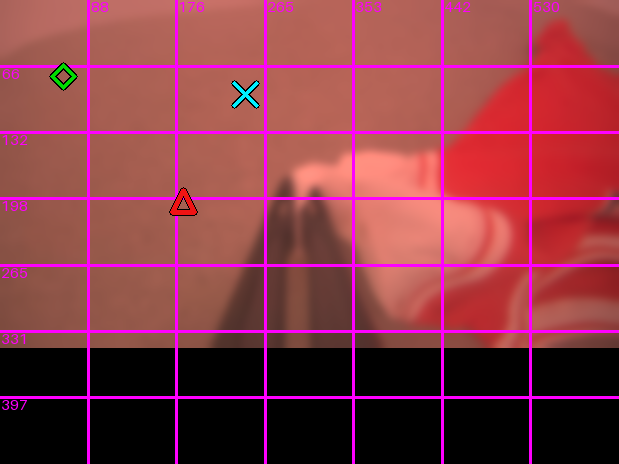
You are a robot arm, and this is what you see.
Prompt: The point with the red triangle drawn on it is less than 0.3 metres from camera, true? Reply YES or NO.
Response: YES

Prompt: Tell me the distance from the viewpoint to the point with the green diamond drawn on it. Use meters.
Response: roughly 0.242 metres

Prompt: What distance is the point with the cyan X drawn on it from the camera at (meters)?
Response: roughly 0.216 metres

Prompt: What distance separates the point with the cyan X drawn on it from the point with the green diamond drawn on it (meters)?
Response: roughly 0.214 metres

